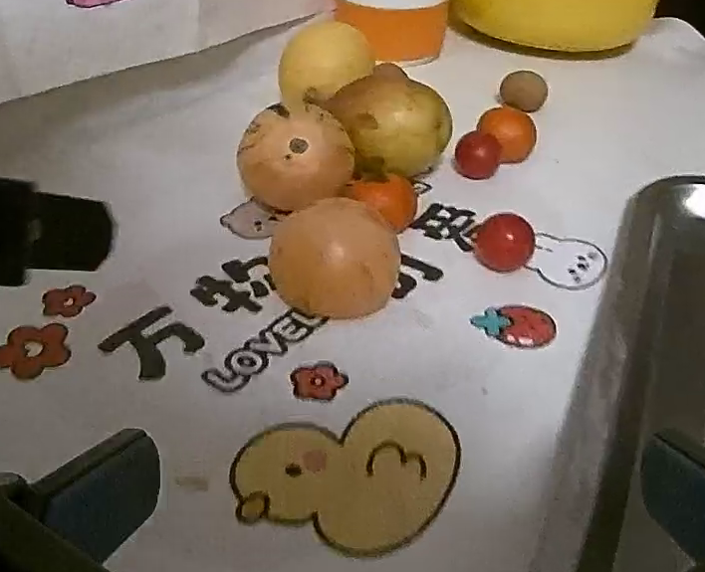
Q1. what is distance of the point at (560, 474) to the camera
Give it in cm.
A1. Roughly 21.5 cm.

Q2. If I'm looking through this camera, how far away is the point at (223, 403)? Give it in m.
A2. Its depth is about 0.240 m.

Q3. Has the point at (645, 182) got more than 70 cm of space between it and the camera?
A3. No.

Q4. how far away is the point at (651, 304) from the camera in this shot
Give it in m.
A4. Its depth is about 0.280 m.

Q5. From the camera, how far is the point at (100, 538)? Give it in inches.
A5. Its depth is about 4.1 in.

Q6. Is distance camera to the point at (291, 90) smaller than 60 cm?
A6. Yes.

